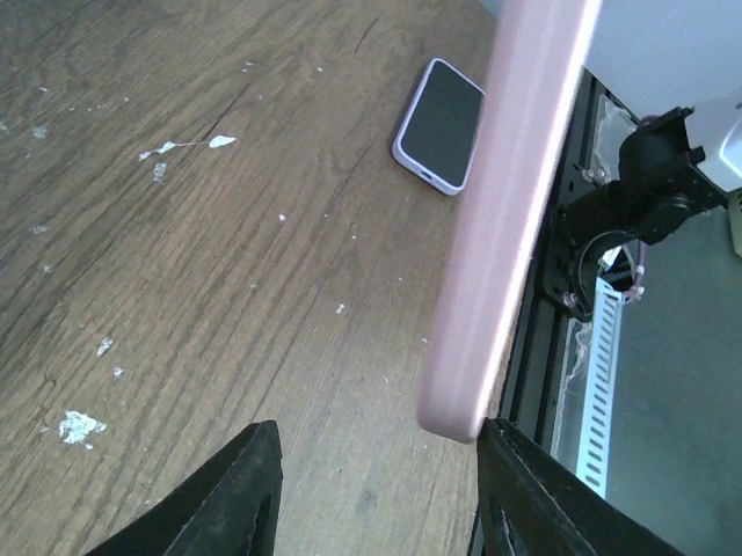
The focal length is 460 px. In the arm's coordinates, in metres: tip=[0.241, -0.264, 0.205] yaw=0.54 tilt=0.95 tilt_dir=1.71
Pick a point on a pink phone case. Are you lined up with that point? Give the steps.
Pink phone case: pixel (542, 39)
Where the gripper would land if lowered straight down: (378, 447)
Error right in the picture ≈ -0.001 m
Error up in the picture ≈ 0.057 m
Picture right, in the arm's axes = (cos(yaw), sin(yaw)) = (cos(0.54), sin(0.54)) = (0.858, 0.514)
Picture up, in the arm's axes = (-sin(yaw), cos(yaw)) = (-0.514, 0.858)
Move = error right × picture right + error up × picture up = -0.001 × (0.858, 0.514) + 0.057 × (-0.514, 0.858) = (-0.030, 0.048) m
New position = tip + move = (0.241, -0.264) + (-0.030, 0.048) = (0.211, -0.216) m
Length of the move = √((-0.030)² + 0.048²) = 0.057 m
Lined up (within 0.02 m)? 0.057 ≥ 0.02, so no
